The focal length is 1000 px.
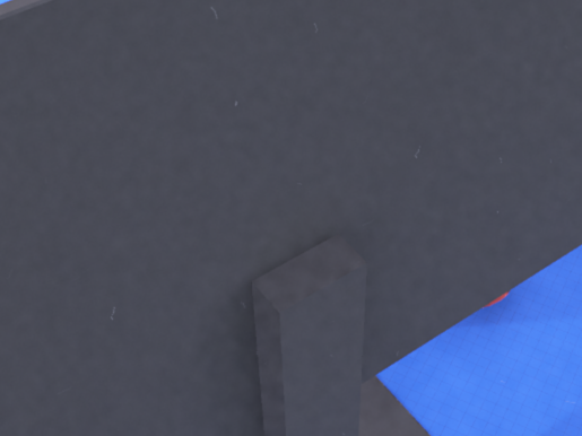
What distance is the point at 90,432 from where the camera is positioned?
0.509 m

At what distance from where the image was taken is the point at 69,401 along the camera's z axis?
483 mm

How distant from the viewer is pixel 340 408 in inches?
23.68

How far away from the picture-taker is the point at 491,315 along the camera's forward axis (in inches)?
33.02

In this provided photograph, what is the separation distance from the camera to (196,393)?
0.546 meters

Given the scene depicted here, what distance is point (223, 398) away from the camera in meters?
0.566

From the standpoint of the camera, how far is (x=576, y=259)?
879mm

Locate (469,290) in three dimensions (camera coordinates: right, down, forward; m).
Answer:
(0.121, 0.049, 0.672)

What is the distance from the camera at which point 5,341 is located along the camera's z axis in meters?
0.430

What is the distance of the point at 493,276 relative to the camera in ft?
2.230
